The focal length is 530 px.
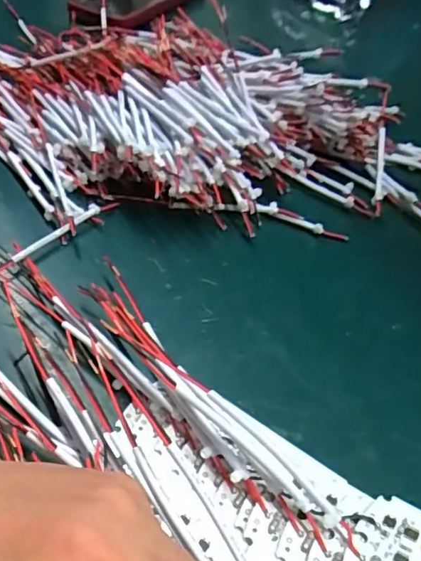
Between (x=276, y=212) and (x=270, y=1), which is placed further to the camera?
(x=270, y=1)

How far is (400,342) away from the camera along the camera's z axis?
32.9 centimetres

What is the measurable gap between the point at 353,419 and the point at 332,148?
0.237 metres

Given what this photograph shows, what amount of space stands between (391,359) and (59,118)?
0.948 feet

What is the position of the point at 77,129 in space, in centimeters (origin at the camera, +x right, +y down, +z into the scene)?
(-9.8, -10.7, 40.0)

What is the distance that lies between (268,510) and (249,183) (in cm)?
23.3

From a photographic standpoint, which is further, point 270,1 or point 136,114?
point 270,1

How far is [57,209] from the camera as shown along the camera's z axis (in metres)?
0.363

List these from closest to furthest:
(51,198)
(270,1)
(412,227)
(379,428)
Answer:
(379,428)
(51,198)
(412,227)
(270,1)

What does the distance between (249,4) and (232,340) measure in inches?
20.66

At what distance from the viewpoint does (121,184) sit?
0.396m

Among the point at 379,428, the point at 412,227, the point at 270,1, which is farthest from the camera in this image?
the point at 270,1

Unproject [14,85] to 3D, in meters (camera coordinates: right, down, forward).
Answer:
(-0.165, -0.159, 0.459)

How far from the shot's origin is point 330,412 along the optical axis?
287 mm

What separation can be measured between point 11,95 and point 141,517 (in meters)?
0.403

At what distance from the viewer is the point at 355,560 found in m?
0.198

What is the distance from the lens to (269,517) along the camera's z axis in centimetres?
21.6

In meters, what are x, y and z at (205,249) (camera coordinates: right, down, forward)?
(-0.005, -0.019, 0.370)

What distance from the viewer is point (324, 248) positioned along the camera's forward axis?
15.20 inches

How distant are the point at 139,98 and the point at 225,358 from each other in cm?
20.4

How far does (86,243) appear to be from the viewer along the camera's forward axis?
0.359 metres

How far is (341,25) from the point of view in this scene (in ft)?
2.181

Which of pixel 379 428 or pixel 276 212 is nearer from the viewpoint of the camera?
pixel 379 428
